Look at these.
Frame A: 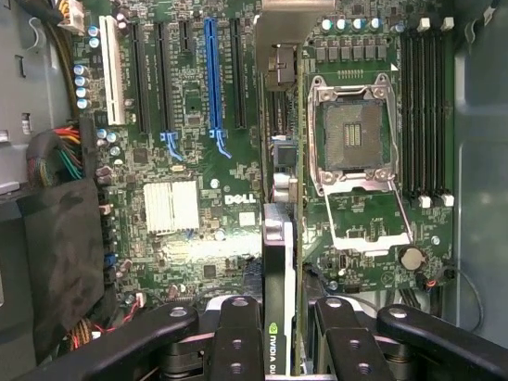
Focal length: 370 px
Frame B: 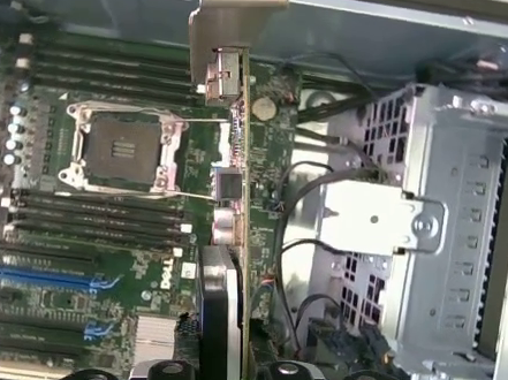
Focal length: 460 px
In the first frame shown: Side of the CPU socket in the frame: right.
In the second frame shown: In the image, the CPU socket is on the left.
